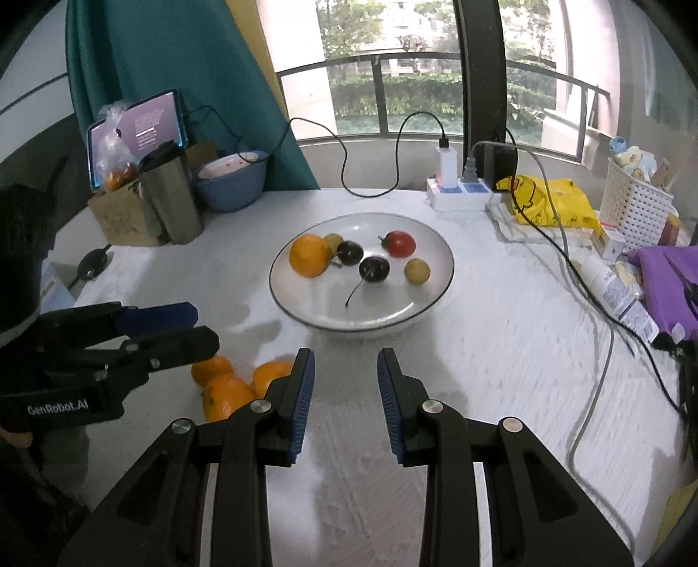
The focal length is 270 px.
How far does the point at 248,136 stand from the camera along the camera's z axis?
1.458ft

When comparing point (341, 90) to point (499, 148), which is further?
point (341, 90)

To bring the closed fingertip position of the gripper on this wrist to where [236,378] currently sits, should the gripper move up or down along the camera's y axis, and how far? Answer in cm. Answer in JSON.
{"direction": "down", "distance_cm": 3.0}

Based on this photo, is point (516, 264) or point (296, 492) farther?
point (516, 264)

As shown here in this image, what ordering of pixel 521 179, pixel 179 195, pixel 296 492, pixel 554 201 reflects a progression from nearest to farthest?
pixel 296 492
pixel 554 201
pixel 521 179
pixel 179 195

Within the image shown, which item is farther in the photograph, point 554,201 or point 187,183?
point 187,183

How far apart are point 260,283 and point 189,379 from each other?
0.133 meters

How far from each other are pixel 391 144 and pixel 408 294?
1.703 m

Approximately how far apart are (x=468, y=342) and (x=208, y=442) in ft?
0.645

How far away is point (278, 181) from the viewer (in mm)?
477

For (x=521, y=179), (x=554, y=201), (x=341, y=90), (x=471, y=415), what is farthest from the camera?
(x=341, y=90)

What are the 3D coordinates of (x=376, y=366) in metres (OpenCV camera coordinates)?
(0.024, 0.062, 0.199)

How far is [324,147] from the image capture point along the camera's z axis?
178.0 centimetres

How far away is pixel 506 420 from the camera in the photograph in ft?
0.212

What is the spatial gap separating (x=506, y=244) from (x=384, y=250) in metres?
0.154

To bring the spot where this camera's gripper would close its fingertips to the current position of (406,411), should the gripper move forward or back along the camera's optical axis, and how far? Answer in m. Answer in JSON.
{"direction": "back", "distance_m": 0.052}

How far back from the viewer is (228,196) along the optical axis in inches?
16.47

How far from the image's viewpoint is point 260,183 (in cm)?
44.9

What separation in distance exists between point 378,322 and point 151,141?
579 mm

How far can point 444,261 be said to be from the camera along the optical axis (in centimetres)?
24.1

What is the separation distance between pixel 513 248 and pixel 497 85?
28.1 cm

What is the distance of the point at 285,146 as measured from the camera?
40.8cm

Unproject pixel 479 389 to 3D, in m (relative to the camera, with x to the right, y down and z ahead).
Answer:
(0.097, 0.076, 0.167)

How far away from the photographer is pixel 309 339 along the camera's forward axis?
22.7 cm

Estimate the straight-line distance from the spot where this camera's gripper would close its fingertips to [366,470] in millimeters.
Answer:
83

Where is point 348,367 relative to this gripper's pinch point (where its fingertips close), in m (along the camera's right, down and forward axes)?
(0.002, 0.027, 0.073)

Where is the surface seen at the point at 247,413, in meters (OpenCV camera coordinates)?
(-0.030, 0.040, 0.073)
